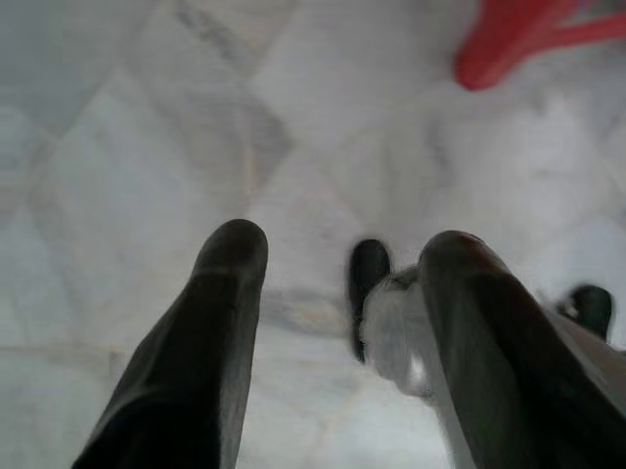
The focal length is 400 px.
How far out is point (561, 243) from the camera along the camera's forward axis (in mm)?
633

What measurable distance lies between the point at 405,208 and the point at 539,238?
0.719 ft

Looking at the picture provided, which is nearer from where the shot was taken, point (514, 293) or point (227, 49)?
point (514, 293)

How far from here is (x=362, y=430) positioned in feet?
2.16

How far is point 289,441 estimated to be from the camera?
2.186 feet

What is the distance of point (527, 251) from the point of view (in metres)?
0.64

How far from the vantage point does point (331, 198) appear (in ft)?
2.12

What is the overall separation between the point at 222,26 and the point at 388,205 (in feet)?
1.31

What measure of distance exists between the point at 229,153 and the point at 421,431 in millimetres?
553

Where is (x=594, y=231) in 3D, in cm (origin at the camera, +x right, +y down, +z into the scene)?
(44.4, -0.7, 63.0)

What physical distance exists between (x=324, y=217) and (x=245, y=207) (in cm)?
12.9

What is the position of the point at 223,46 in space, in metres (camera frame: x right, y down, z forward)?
(-0.150, -0.311, 0.650)

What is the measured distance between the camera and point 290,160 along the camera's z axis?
0.65 meters

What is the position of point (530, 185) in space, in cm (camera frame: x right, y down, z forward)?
(34.3, -8.1, 63.2)

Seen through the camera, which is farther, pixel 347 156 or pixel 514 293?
pixel 347 156

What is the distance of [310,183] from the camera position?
647mm

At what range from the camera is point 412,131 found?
0.64 meters

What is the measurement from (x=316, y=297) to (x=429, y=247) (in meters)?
0.56

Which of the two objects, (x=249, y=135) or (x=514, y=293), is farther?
(x=249, y=135)

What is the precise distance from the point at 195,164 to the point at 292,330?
31.8 centimetres

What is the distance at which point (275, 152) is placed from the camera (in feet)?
2.13
